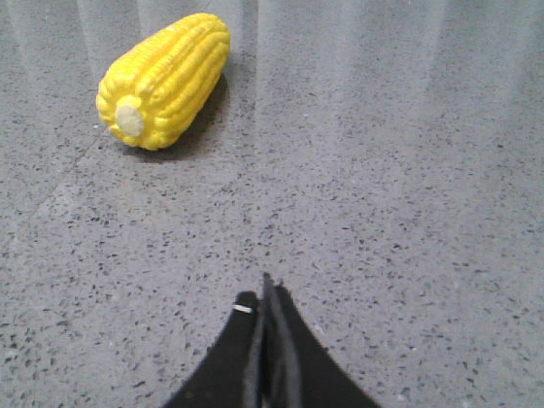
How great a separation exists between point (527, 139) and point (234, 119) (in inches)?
7.14

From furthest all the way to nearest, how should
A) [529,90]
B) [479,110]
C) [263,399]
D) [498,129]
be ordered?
[529,90], [479,110], [498,129], [263,399]

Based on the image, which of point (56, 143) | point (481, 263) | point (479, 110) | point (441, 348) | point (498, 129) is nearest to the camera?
point (441, 348)

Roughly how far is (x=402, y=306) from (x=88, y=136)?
0.20m

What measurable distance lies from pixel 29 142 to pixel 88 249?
0.11m

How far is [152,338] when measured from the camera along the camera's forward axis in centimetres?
16.6

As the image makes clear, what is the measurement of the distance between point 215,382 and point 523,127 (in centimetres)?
30.1

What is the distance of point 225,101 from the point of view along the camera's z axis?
1.072 ft

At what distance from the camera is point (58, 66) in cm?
36.3

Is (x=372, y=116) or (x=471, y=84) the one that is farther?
(x=471, y=84)

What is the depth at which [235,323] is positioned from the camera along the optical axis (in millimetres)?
95

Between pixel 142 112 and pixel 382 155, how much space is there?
13.5 centimetres

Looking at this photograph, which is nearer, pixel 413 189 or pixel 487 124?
pixel 413 189

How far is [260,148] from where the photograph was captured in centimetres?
27.7

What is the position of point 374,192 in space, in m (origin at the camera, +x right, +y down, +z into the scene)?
(0.052, -0.006, 0.245)

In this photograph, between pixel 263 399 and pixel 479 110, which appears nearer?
pixel 263 399

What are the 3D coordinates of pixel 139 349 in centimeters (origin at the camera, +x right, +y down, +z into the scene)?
(-4.5, 4.9, 16.3)

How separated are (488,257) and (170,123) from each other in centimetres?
16.3

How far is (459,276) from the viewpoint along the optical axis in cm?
19.9

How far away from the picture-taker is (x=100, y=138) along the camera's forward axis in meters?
0.28

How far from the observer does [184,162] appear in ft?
0.85

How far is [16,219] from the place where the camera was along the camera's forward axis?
0.21m

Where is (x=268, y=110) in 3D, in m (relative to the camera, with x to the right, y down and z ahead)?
(-0.002, -0.063, 0.319)
